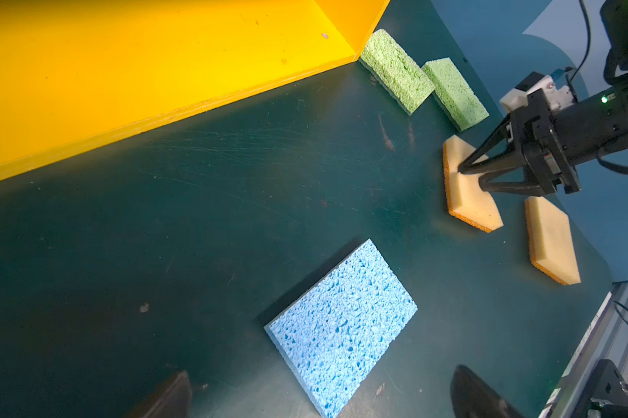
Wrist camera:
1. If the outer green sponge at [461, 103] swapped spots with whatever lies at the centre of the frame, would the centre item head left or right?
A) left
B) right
B
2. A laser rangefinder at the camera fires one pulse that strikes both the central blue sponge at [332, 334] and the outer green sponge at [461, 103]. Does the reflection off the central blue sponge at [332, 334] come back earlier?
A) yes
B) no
A
